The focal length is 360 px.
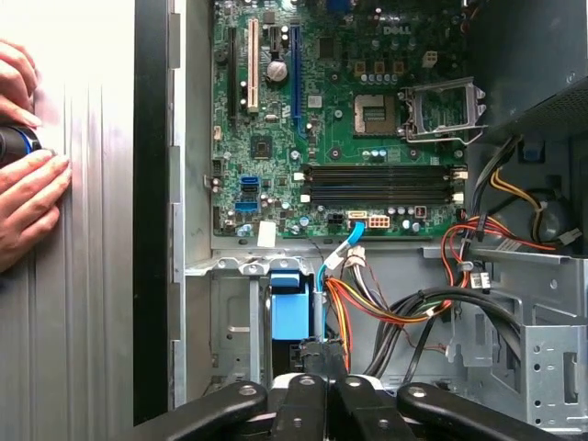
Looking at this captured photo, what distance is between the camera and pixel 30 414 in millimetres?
373

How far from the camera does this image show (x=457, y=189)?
1.093 ft

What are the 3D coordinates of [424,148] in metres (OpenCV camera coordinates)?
(0.127, -0.075, 0.355)

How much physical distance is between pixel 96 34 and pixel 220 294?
0.30 meters

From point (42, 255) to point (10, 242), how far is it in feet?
0.12

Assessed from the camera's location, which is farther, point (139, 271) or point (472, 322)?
point (472, 322)

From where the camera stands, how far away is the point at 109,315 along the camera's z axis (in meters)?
0.38

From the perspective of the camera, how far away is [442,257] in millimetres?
342

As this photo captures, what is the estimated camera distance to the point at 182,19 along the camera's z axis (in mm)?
208

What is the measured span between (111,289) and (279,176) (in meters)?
0.21

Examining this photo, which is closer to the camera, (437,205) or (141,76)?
(141,76)

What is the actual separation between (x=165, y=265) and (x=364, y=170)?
0.714 ft

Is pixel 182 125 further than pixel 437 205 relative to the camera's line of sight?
No

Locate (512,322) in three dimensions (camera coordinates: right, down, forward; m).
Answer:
(0.151, 0.067, 0.249)

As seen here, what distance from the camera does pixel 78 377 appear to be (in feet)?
1.23

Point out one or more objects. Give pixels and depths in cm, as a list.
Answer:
- ribbed metal table (93,276): 37.7 cm

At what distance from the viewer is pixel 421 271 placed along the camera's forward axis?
365 mm

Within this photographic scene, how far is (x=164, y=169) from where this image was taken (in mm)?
198
